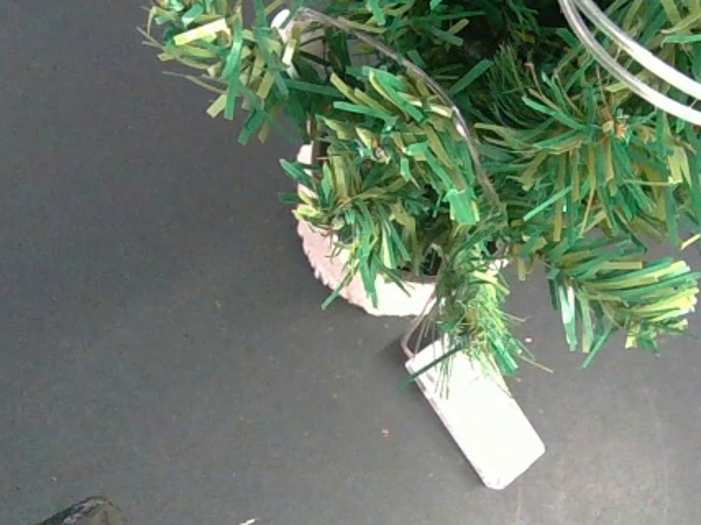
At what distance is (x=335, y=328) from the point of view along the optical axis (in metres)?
0.32

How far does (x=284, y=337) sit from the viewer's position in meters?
0.31

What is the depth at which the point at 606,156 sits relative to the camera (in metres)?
0.12

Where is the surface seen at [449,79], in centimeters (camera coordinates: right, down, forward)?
(2.2, -4.1, 14.8)

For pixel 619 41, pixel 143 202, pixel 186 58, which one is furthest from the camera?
pixel 143 202

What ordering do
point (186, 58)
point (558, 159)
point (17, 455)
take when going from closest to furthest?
point (558, 159), point (186, 58), point (17, 455)

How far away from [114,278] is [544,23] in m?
0.23

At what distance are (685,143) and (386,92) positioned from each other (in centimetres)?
5.8

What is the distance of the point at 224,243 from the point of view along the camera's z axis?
321 mm

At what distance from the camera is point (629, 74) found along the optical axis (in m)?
0.08

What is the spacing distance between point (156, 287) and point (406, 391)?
127 mm

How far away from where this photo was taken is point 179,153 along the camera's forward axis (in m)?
0.33

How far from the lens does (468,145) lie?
155mm

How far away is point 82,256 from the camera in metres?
0.30

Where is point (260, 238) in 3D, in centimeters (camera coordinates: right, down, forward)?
(-4.3, -1.1, 32.5)

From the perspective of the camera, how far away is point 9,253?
11.76 inches

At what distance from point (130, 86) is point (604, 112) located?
0.905 ft

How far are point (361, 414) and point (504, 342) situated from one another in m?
0.17

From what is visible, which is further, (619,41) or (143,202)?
(143,202)

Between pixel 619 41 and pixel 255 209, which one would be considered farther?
pixel 255 209

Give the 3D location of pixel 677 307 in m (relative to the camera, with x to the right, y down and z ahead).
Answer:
(0.092, 0.012, 0.172)

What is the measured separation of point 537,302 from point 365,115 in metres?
0.24

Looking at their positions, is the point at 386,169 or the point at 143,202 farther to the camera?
the point at 143,202
